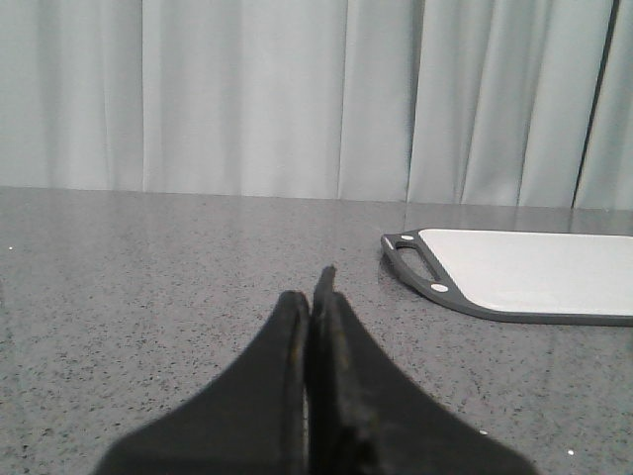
Query: Please tell me the depth of the spot at (x=482, y=155) as seen from the camera.
(A) 0.790m (B) 1.908m (C) 0.508m (D) 1.228m
Result: A
Query: Along the viewing direction, how far away is the spot at (x=415, y=208)?
(A) 0.447m (B) 0.765m (C) 0.261m (D) 0.153m
Result: B
Query: Between the spot at (x=34, y=449) and the spot at (x=415, y=208), how far is it?
(A) 0.417m (B) 0.906m (C) 1.335m (D) 0.615m
Result: D
Query: Find the distance between the spot at (x=617, y=85) and the camera.
(A) 0.763m (B) 1.470m
Result: A
Query: How far is the spot at (x=534, y=170) to the spot at (x=482, y=155)?
(A) 0.035m (B) 0.092m (C) 0.057m
Result: B
Query: The spot at (x=143, y=101): less than 0.6m from camera?
(A) Yes (B) No
Result: B
Query: Distance of the spot at (x=34, y=449) from the lens?
(A) 0.349m (B) 0.506m (C) 0.240m (D) 0.735m
Result: C
